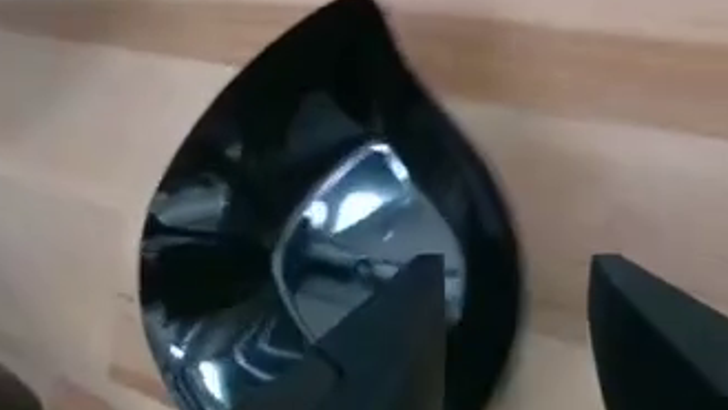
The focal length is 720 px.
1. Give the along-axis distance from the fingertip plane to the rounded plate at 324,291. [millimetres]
31
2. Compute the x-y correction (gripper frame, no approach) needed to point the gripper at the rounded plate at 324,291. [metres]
0.038 left; 0.020 down
